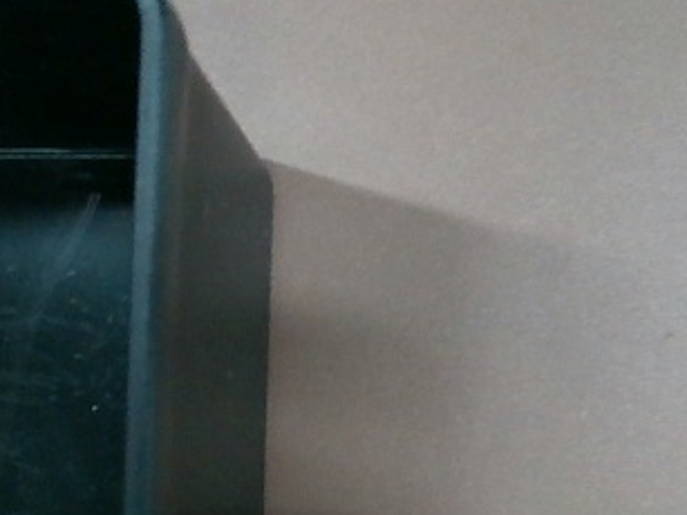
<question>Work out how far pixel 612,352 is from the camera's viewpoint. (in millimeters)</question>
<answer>201 millimeters</answer>
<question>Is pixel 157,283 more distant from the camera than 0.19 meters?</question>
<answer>no</answer>
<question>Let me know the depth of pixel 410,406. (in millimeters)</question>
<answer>207 millimeters</answer>
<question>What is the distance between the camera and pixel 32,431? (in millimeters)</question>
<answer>205 millimeters</answer>
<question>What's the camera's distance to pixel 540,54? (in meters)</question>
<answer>0.209 meters</answer>
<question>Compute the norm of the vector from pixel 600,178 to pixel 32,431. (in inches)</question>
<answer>5.8 inches</answer>
